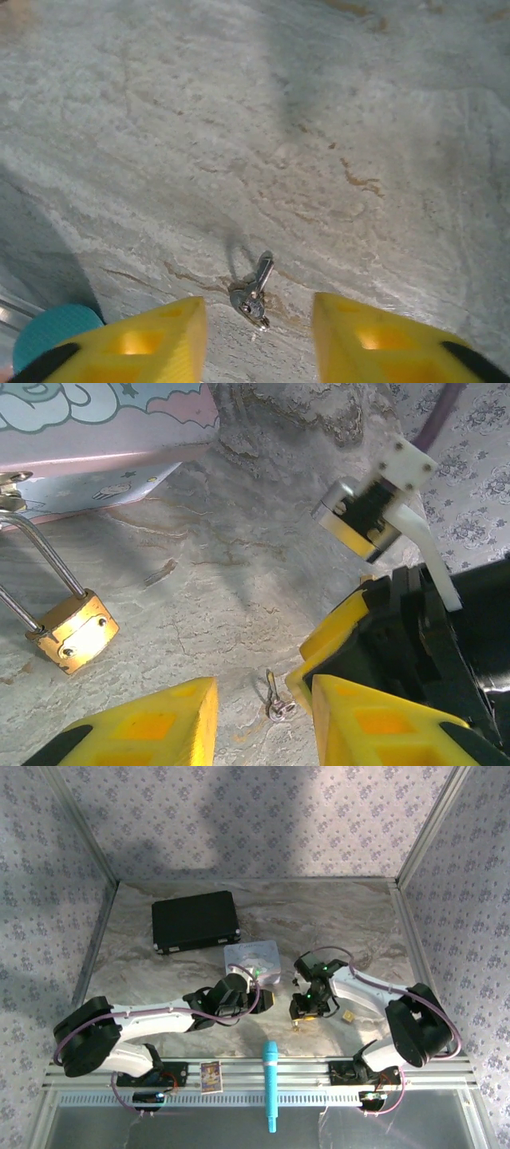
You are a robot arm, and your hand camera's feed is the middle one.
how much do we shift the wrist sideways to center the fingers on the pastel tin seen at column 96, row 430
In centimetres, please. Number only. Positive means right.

-5.0

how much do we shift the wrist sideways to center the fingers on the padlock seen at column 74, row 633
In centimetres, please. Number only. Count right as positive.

-7.9

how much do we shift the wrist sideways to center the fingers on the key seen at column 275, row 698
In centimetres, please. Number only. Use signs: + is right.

+1.3

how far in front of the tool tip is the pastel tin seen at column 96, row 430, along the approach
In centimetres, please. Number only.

3.4

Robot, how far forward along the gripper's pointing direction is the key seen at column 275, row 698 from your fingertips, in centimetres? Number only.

9.6

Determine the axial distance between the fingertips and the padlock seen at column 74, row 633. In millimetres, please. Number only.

38

